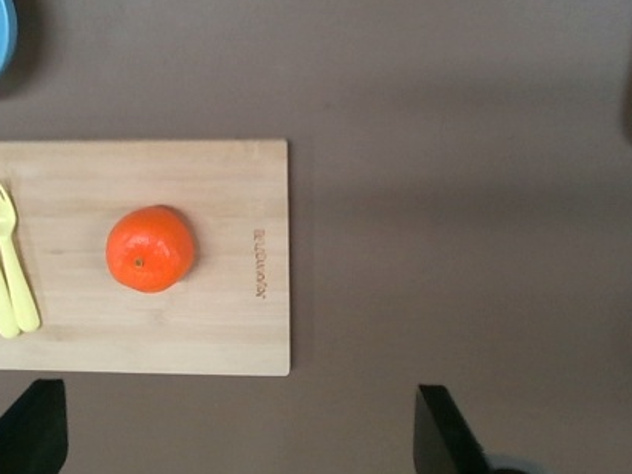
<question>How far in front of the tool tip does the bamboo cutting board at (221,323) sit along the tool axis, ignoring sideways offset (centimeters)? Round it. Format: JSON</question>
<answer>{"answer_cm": 41}</answer>
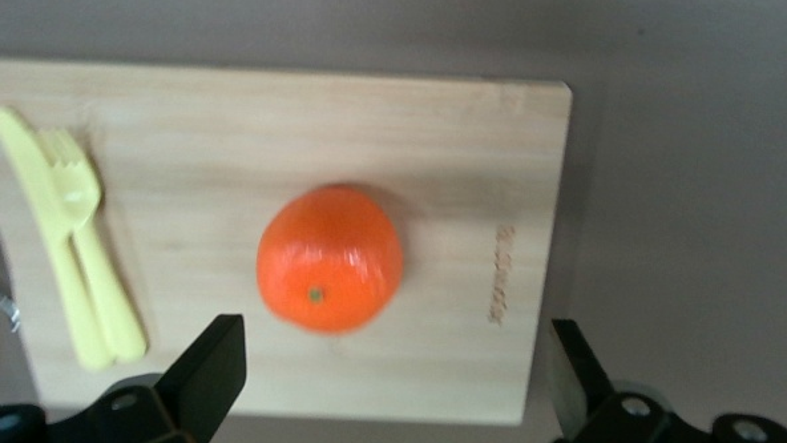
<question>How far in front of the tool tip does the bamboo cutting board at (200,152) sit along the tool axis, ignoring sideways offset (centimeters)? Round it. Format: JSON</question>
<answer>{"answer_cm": 12}</answer>
